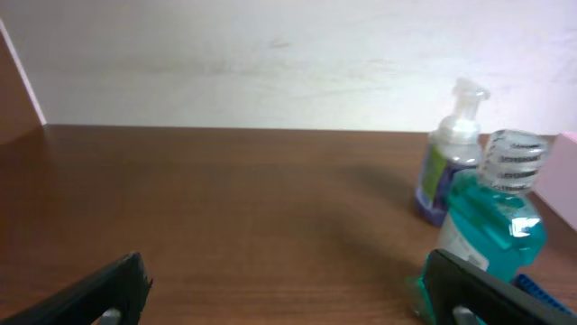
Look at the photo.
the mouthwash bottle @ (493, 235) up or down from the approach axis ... Down
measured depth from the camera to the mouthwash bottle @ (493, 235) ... 204 mm
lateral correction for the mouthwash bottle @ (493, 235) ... Right by 144 mm
